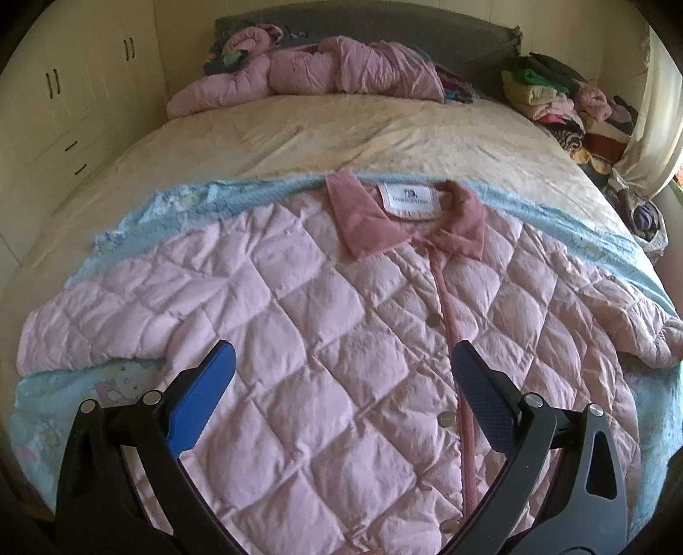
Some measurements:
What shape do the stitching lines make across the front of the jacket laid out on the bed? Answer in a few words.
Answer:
Diamonds
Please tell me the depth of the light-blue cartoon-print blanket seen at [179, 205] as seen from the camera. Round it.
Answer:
approx. 0.43 meters
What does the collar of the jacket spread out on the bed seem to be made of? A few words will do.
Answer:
Soft fabric, possibly corduroy or velvet
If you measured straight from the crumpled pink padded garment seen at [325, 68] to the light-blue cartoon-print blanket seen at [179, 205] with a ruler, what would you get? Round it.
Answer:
approx. 0.92 meters
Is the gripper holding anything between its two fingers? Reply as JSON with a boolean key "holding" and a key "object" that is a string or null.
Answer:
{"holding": false, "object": null}
